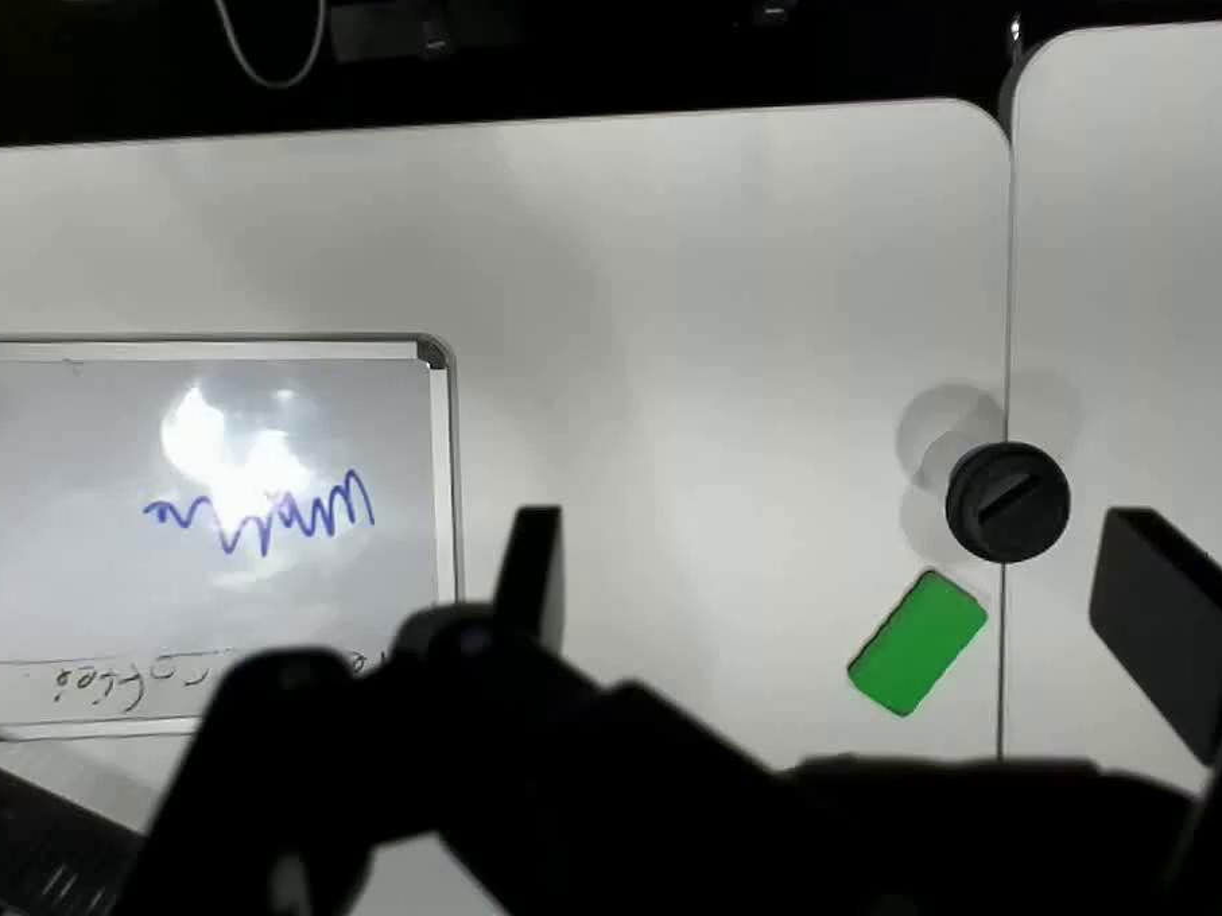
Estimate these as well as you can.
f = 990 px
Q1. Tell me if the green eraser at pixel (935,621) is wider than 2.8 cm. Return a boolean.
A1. True

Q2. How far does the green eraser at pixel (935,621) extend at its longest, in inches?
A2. 4.1 in

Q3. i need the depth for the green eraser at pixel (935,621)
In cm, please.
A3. 72.6 cm

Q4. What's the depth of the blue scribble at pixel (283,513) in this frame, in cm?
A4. 68.3 cm

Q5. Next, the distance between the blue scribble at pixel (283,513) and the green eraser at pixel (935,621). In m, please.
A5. 0.472 m

